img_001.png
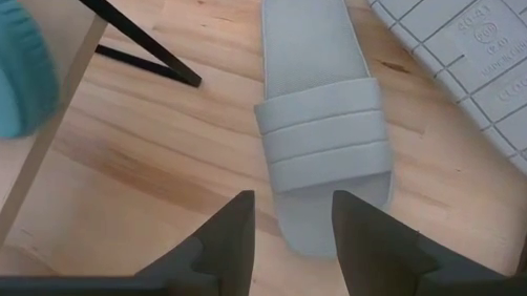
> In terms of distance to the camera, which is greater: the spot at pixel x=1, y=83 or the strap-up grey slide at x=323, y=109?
The strap-up grey slide at x=323, y=109
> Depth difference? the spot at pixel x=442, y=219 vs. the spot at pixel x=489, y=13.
1.8 in
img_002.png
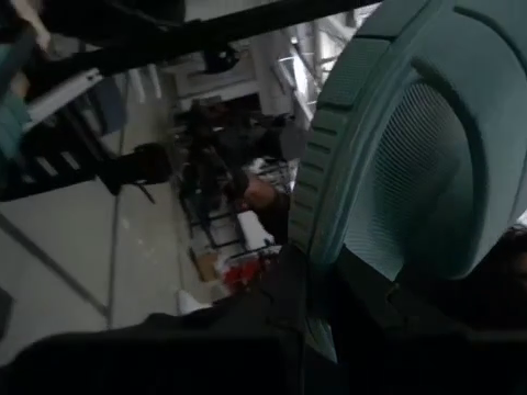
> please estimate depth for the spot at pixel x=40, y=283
74.8 in
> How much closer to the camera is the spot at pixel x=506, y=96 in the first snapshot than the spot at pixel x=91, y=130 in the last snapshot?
20.3 in
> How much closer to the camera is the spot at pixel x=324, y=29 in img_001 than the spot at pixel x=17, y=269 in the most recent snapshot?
58.4 in
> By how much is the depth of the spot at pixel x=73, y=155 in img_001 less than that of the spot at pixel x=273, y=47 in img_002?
184.4 in
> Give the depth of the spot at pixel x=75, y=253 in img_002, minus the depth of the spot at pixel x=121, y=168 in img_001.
77.9 in
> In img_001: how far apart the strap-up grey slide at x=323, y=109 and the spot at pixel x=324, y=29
3.6 in
